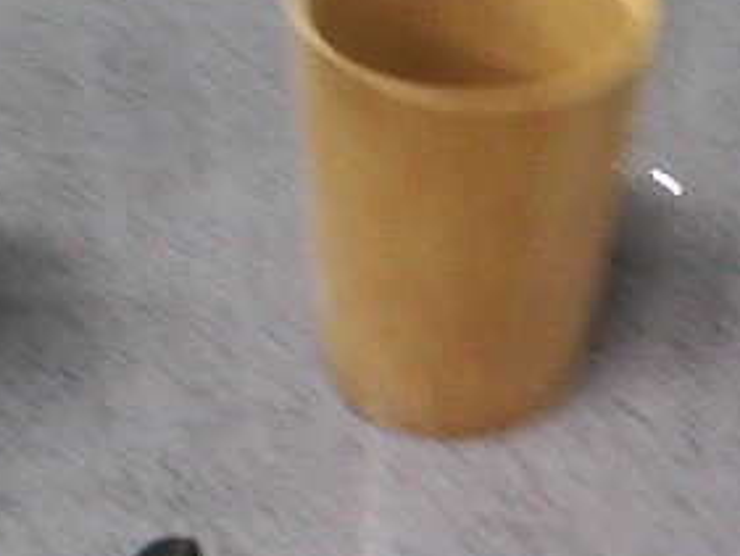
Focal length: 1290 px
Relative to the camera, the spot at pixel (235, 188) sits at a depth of 43.1 cm.
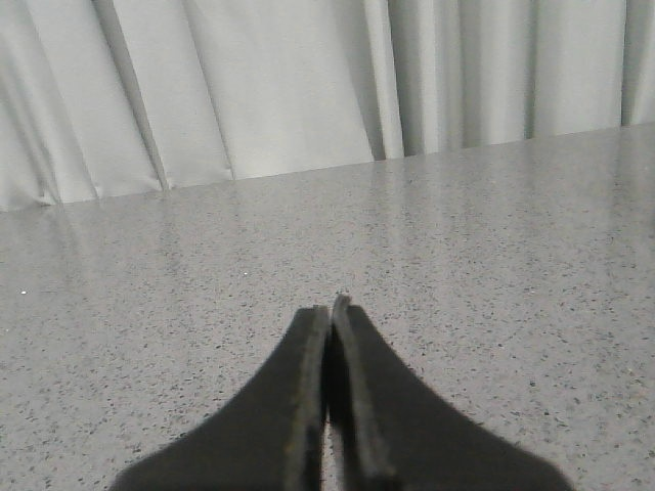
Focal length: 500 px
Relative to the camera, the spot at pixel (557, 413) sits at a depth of 21.9 cm.
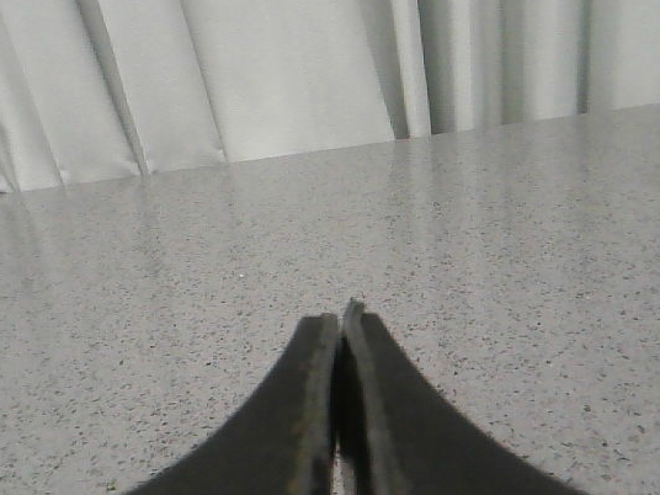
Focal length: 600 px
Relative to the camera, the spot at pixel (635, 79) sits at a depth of 69.7 cm.
